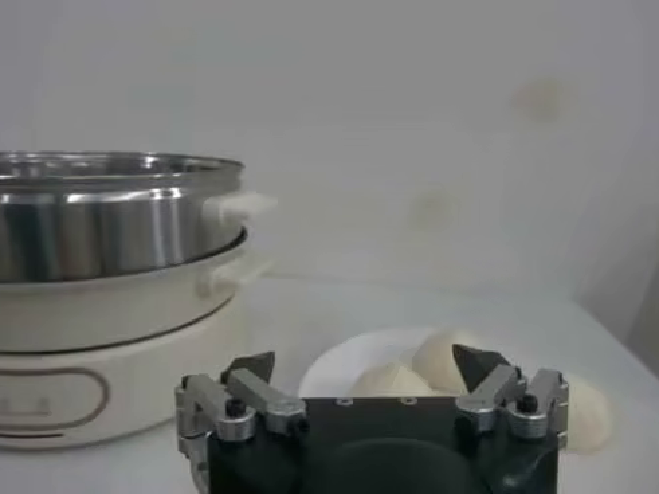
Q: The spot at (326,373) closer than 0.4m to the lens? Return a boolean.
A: False
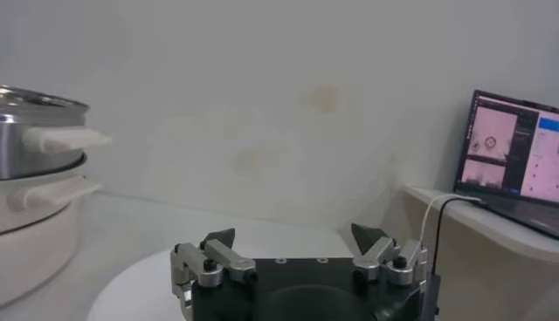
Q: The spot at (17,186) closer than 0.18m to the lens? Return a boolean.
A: False
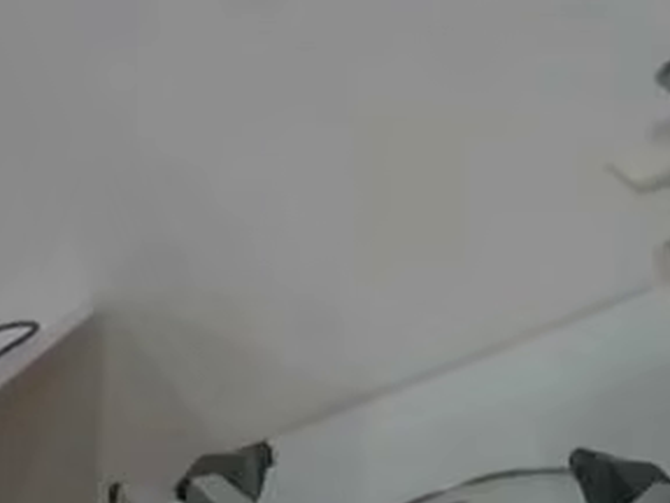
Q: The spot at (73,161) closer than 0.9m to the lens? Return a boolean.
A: True
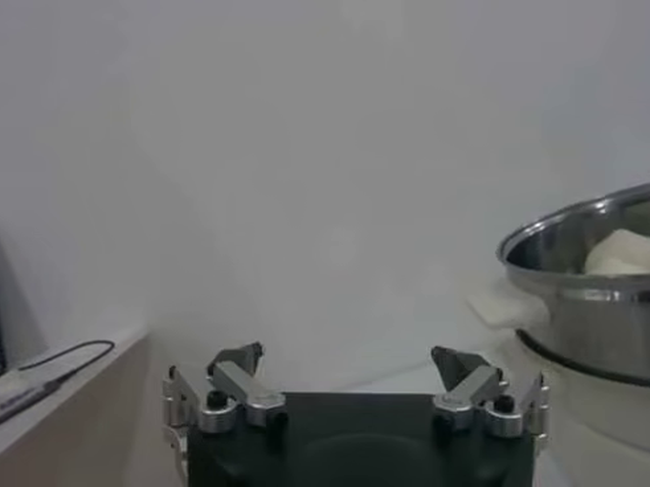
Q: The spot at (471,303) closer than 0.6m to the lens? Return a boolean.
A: True
